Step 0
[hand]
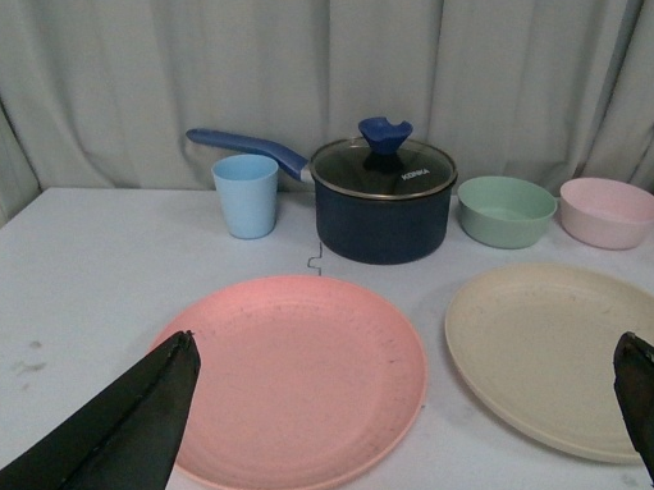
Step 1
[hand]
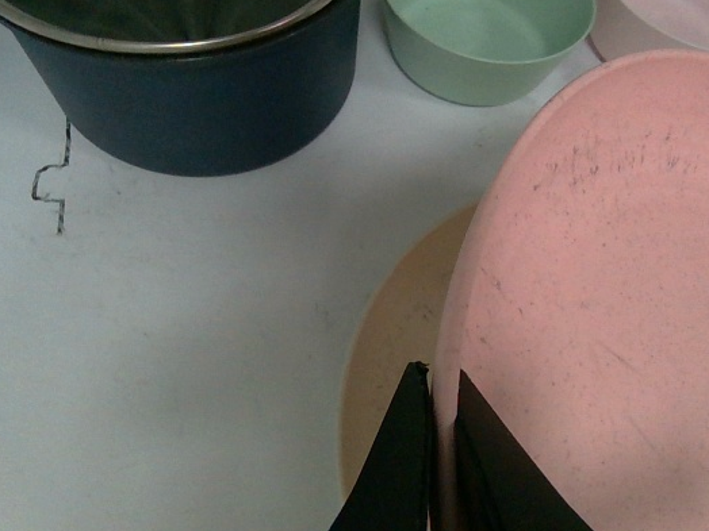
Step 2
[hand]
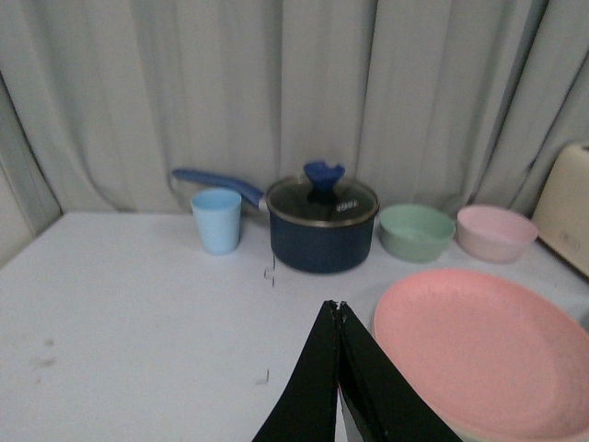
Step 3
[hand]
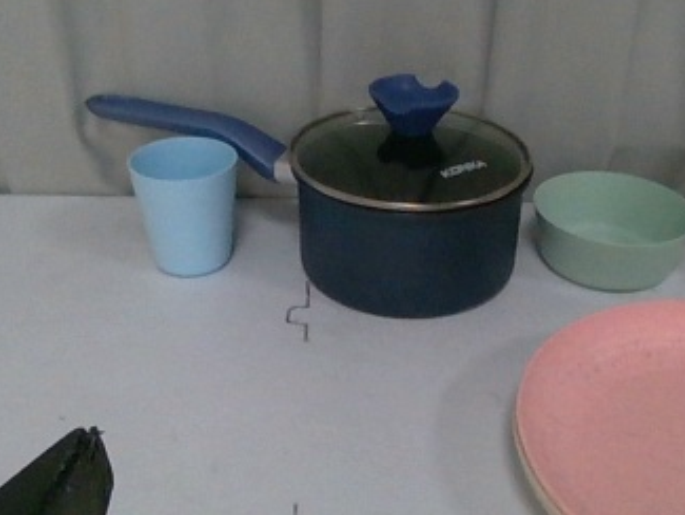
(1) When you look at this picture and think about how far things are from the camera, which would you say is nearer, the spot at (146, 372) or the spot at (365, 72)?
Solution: spot at (146, 372)
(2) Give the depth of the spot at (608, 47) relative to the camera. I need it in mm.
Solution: 610
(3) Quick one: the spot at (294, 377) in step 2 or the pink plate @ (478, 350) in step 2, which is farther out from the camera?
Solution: pink plate @ (478, 350) in step 2
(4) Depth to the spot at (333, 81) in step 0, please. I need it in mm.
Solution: 599
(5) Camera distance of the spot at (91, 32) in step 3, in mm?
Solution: 626
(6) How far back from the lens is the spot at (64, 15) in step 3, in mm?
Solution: 615
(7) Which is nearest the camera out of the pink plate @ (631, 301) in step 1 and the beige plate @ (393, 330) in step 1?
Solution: pink plate
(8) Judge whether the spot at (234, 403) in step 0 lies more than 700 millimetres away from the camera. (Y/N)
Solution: N
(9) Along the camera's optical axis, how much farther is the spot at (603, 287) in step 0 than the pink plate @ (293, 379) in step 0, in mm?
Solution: 71
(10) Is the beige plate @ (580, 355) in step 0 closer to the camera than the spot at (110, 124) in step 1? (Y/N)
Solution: N
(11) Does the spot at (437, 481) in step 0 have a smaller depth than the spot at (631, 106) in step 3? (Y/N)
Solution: Y
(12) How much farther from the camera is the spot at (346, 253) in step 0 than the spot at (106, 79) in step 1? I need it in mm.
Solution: 379
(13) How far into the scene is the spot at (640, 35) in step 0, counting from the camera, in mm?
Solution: 562
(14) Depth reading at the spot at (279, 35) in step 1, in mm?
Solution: 200
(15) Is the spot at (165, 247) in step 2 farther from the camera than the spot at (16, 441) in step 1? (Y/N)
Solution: Y
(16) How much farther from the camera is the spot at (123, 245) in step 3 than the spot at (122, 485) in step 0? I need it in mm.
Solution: 576
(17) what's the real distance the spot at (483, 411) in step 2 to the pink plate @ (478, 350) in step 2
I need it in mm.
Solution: 78
